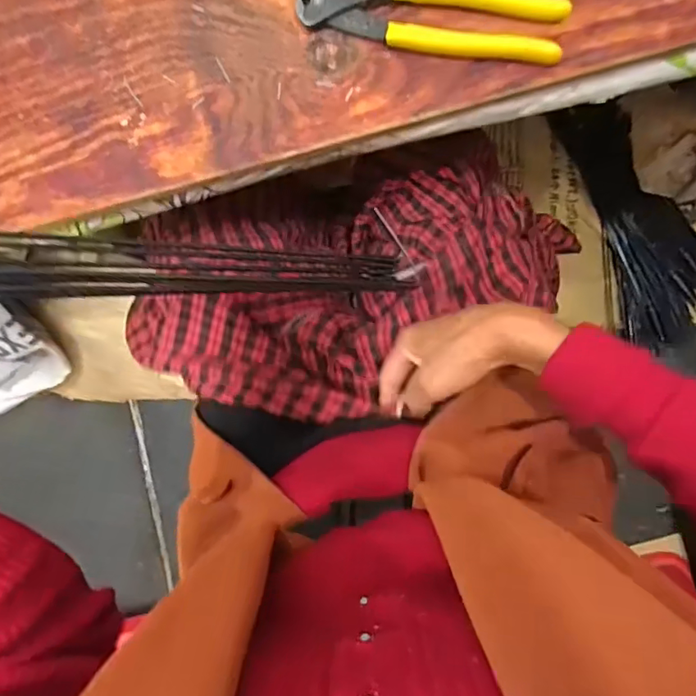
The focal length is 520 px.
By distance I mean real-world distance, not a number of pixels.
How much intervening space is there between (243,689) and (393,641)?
0.186 feet

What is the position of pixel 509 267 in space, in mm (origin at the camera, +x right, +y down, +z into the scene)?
(152, -76, 485)

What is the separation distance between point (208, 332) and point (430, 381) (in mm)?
228

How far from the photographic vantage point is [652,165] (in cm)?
89.4

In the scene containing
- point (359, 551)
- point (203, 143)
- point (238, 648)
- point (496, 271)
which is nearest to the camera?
point (238, 648)

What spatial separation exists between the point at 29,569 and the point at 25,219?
24.5 cm

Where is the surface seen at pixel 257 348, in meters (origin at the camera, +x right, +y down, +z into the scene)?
(-0.085, 0.000, 0.489)

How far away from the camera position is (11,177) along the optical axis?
0.383m

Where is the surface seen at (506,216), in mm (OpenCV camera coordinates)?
(159, -132, 517)

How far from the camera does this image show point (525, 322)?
0.343 meters

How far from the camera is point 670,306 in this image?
96.6 centimetres

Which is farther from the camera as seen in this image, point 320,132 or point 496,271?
point 496,271

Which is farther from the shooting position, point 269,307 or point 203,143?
point 269,307

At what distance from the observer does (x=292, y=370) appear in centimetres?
46.6

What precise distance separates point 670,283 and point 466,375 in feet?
2.609

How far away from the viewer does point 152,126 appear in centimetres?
36.4

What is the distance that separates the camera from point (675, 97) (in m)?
0.829

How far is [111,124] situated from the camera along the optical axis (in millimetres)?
368

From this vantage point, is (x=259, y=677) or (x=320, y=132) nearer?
(x=259, y=677)

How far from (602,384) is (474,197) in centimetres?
25.5

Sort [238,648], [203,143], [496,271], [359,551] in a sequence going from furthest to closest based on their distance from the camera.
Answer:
1. [496,271]
2. [203,143]
3. [359,551]
4. [238,648]

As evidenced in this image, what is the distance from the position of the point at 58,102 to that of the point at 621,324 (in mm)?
988

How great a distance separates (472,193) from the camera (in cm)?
50.8
